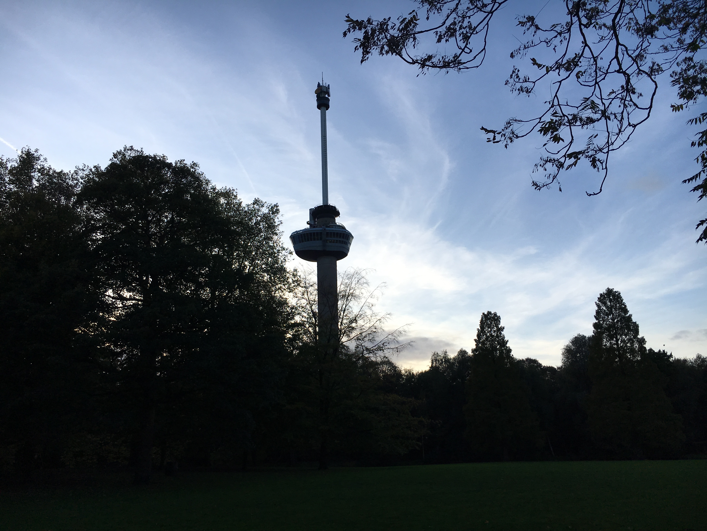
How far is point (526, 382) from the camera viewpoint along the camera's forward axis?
176 ft

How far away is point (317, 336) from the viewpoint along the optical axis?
98.1ft

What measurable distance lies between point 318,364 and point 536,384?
34618 mm

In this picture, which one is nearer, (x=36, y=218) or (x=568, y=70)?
(x=568, y=70)

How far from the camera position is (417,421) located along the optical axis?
2950cm

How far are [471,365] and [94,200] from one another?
36.7 metres

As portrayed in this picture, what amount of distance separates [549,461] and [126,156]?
34903 millimetres

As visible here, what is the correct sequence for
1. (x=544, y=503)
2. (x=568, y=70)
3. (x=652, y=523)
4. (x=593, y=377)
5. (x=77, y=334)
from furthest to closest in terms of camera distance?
(x=593, y=377) > (x=77, y=334) > (x=544, y=503) > (x=652, y=523) > (x=568, y=70)

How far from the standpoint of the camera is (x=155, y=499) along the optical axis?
1530cm

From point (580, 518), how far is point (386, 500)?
210 inches

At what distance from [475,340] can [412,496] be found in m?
34.2

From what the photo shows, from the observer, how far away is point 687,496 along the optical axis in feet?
39.3

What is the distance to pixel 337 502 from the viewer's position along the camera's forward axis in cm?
1338

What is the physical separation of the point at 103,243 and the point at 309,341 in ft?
43.8

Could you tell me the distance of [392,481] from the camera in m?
19.2

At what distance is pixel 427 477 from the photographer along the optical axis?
20.2 meters

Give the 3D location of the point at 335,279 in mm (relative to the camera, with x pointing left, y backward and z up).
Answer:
(2799, -76438, -2242)

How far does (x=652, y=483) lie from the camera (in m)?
15.1

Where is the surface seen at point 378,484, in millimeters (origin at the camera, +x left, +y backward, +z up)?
(-952, -18203, -8269)

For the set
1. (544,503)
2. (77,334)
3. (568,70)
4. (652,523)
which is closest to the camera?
(568,70)

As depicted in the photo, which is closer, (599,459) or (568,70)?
(568,70)

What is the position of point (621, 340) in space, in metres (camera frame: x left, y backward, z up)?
(-22.28, -40.00, -6.22)

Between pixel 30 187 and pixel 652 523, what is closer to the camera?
pixel 652 523
